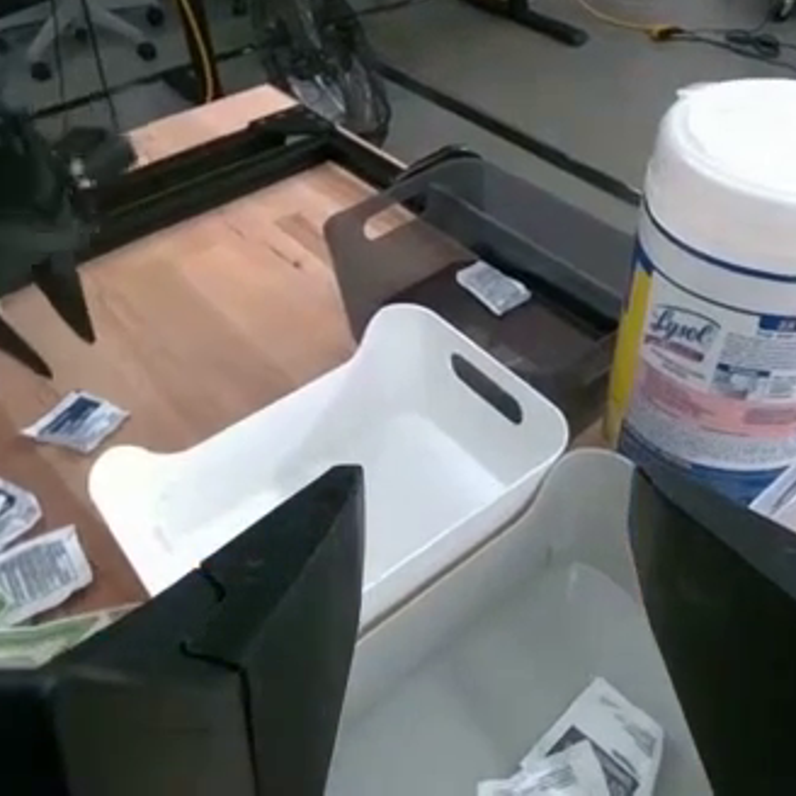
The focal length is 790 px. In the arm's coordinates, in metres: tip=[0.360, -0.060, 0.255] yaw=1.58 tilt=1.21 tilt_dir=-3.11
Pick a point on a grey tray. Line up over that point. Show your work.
Grey tray: pixel (566, 578)
Spot straight below the gripper: below the picture
Error right in the picture ~ 0.034 m
Error up in the picture ~ 0.156 m
Picture right, in the arm's axes = (cos(yaw), sin(yaw)) = (cos(1.58), sin(1.58)) = (-0.009, 1.000)
Picture up, in the arm's axes = (-sin(yaw), cos(yaw)) = (-1.000, -0.009)
Move = error right * picture right + error up * picture up = 0.034 * (-0.009, 1.000) + 0.156 * (-1.000, -0.009) = (-0.156, 0.033) m
Goal = tip + move = (0.360, -0.060) + (-0.156, 0.033) = (0.204, -0.027) m
Distance to move = sqrt((-0.156)**2 + 0.033**2) = 0.159 m
Lined up to begin with (within 0.02 m)? 0.159 >= 0.02, so no
